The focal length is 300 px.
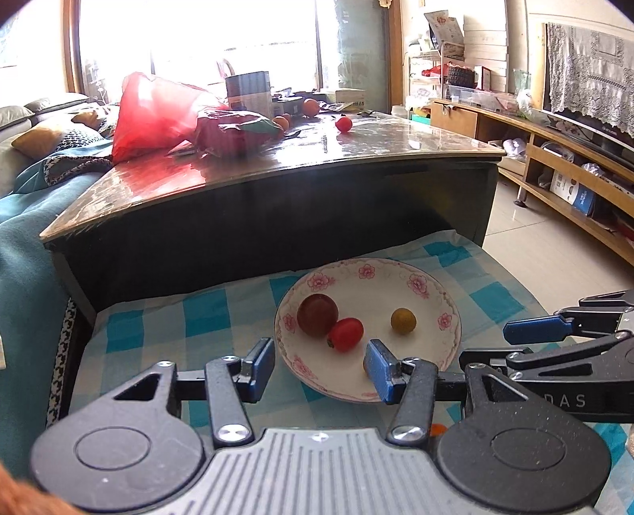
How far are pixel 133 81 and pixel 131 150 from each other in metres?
0.157

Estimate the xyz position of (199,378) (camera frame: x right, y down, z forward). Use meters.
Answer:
(-0.041, 0.041, 0.091)

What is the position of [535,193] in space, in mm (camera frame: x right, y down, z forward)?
(933, -291, 1003)

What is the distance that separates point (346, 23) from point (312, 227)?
2765 millimetres

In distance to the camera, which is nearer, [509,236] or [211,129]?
[211,129]

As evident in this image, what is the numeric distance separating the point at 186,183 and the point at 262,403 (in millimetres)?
238

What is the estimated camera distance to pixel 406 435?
58 mm

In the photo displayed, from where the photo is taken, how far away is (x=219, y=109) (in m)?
0.515

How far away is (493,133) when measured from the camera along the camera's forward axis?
1327 mm

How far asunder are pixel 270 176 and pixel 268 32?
102.33 inches

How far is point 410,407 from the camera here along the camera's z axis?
2.74 inches

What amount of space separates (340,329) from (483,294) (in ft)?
0.647

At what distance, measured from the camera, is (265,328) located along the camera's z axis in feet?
1.038

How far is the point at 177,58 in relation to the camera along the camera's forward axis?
1940mm

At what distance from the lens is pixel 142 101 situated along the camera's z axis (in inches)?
18.87

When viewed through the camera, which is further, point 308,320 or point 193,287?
point 193,287

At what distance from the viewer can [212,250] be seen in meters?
0.336

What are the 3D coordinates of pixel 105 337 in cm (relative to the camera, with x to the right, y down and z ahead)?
(-26.7, 9.6, 29.5)

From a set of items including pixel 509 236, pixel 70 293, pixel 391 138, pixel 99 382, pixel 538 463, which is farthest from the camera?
pixel 509 236

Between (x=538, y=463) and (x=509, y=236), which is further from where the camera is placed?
(x=509, y=236)

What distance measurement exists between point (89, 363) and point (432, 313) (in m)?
0.407

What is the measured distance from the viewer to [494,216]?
3.540ft

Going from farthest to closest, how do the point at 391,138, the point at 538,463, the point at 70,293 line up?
the point at 391,138
the point at 70,293
the point at 538,463
